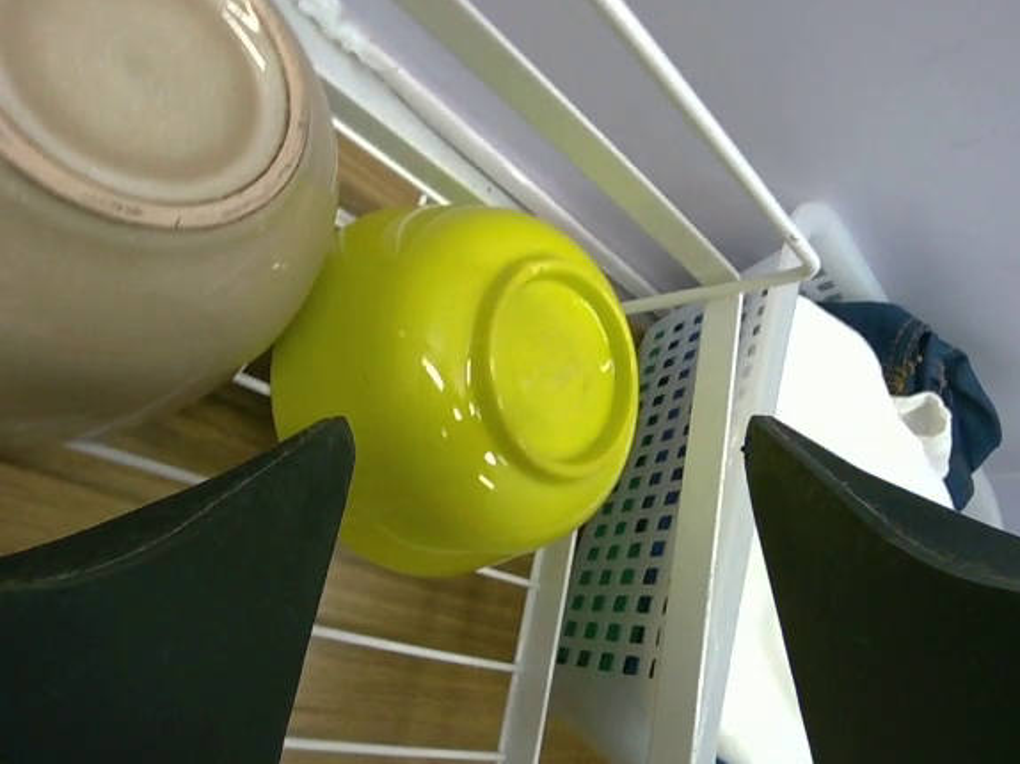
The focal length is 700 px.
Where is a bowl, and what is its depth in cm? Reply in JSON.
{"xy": [464, 336], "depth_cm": 16.6}
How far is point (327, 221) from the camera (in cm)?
15.1
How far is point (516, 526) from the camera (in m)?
0.17
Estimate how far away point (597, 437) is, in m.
0.19
